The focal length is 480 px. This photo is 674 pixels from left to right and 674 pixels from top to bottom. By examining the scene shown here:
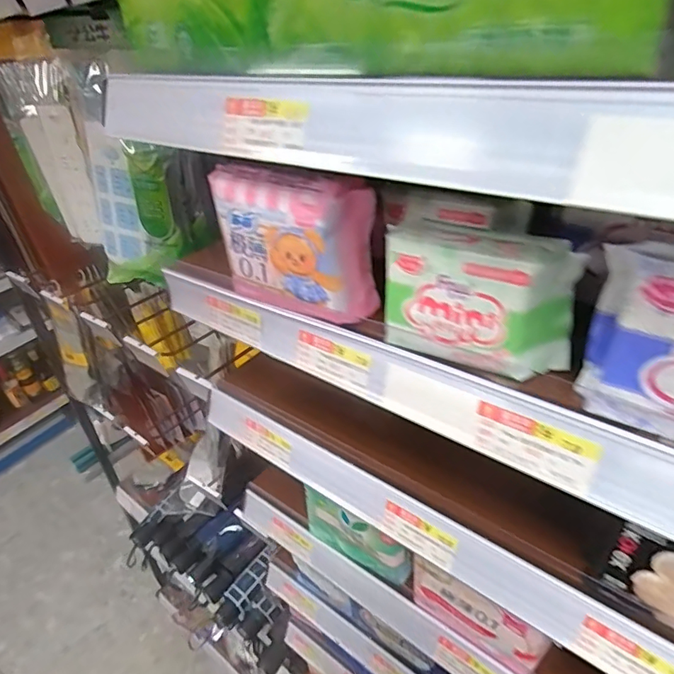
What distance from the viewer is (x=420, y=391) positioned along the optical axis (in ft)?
0.972

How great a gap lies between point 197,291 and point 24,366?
99.83 inches

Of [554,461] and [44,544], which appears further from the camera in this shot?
[44,544]

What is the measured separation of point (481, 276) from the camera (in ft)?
0.797

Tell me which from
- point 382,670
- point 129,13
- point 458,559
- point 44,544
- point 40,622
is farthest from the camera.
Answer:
point 44,544

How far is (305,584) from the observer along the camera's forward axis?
2.300 feet

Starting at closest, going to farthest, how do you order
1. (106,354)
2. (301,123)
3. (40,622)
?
(301,123) → (106,354) → (40,622)

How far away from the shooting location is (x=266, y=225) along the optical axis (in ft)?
0.982

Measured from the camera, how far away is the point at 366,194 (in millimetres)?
280

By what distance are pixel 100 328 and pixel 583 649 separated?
733 millimetres

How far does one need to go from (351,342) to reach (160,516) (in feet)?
3.367

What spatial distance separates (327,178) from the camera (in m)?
0.278

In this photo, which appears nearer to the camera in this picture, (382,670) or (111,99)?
(111,99)

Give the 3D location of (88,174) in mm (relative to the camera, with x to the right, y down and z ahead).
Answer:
(-330, -216, 641)

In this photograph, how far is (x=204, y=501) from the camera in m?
1.147

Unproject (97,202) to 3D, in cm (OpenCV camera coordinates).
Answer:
(-31.9, -17.9, 64.3)

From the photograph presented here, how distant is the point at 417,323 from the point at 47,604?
2.162 m

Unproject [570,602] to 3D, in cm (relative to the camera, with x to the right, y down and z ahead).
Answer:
(15.5, 17.7, 32.2)

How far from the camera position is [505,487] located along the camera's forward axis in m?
0.406

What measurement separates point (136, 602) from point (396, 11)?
2028 millimetres

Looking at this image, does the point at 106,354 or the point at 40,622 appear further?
the point at 40,622

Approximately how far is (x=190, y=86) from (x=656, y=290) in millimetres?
272

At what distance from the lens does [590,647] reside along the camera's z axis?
0.315 m
